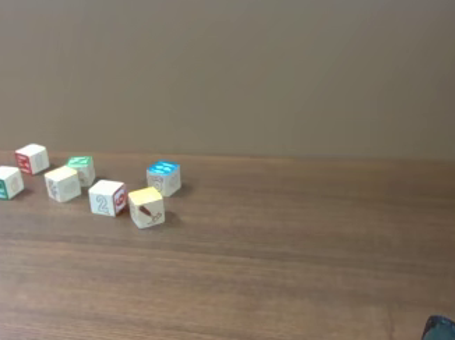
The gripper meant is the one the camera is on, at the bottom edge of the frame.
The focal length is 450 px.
[request] How far are you from the white cube at (108, 194)? Measure from the fingertips.
A. 0.265m
B. 0.411m
C. 0.637m
D. 0.987m
[reply] B.
